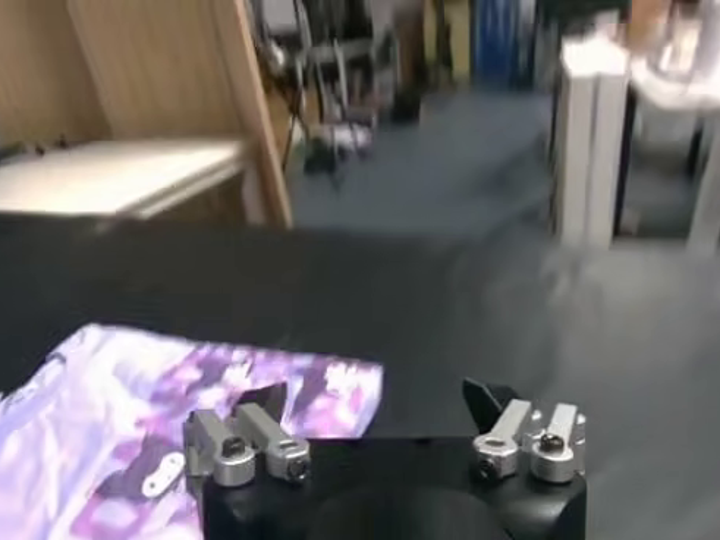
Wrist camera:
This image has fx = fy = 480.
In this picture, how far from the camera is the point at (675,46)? 1169 millimeters.
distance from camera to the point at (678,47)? 1163 millimeters.
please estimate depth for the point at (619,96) 1129 millimeters.
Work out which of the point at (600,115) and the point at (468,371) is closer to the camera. The point at (468,371).
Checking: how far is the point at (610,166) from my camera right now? 1200 millimeters.
